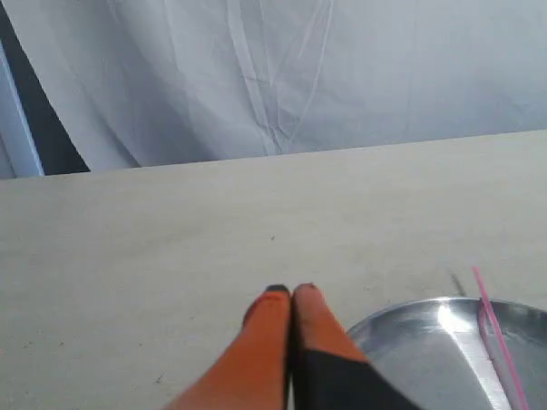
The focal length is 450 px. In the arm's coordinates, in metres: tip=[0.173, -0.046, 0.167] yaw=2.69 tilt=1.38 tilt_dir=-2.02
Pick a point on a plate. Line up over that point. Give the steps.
Plate: at (425, 349)
Where the gripper would land: below the picture
Gap right in the picture ≈ 0.101 m
Gap up in the picture ≈ 0.149 m
Picture right, in the arm's axes = (cos(yaw), sin(yaw)) = (cos(2.69), sin(2.69)) = (-0.900, 0.436)
Picture up, in the arm's axes = (-sin(yaw), cos(yaw)) = (-0.436, -0.900)
Move = gap right × picture right + gap up × picture up = 0.101 × (-0.900, 0.436) + 0.149 × (-0.436, -0.900) = (-0.156, -0.090) m
Goal = tip + move = (0.173, -0.046) + (-0.156, -0.090) = (0.017, -0.136) m
Distance to move = √((-0.156)² + (-0.090)²) = 0.180 m
Lined up before moving (within 0.02 m)? 0.180 ≥ 0.02, so no
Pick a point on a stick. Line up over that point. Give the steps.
Stick: at (512, 366)
Where the gripper would land: below the picture
Gap right in the picture ≈ 0.159 m
Gap up in the picture ≈ 0.131 m
Picture right, in the arm's axes = (cos(yaw), sin(yaw)) = (cos(2.69), sin(2.69)) = (-0.900, 0.436)
Picture up, in the arm's axes = (-sin(yaw), cos(yaw)) = (-0.436, -0.900)
Move = gap right × picture right + gap up × picture up = 0.159 × (-0.900, 0.436) + 0.131 × (-0.436, -0.900) = (-0.200, -0.049) m
Goal = tip + move = (0.173, -0.046) + (-0.200, -0.049) = (-0.027, -0.095) m
Distance to move = √((-0.200)² + (-0.049)²) = 0.206 m
Lined up before moving (within 0.02 m)? 0.206 ≥ 0.02, so no
